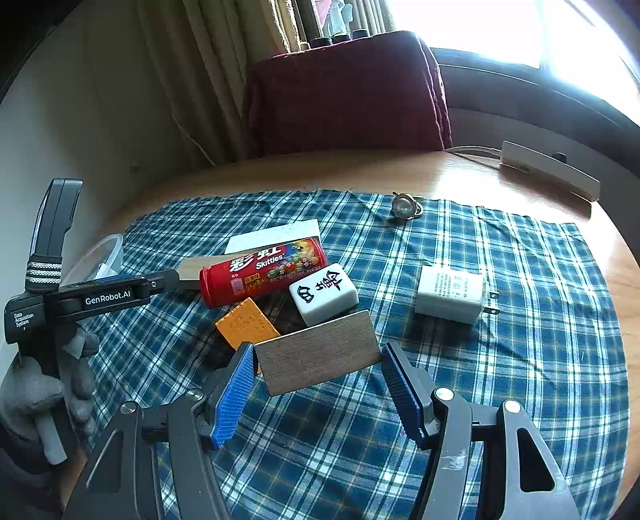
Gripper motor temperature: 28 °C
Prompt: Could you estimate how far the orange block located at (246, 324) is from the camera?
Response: approx. 15.1 cm

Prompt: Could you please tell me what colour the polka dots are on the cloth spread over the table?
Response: It's plaid, not polka-dotted.

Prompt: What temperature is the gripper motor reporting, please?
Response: The gripper motor is reporting 28 °C.

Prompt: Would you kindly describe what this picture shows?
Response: A gripper reaches over a cloth-covered table holding a red cylinder and several small blocks, while a gloved hand holds another device at the left.

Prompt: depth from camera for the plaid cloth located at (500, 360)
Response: approx. 11.7 cm

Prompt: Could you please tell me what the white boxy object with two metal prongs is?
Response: It is a plug-in power adapter.

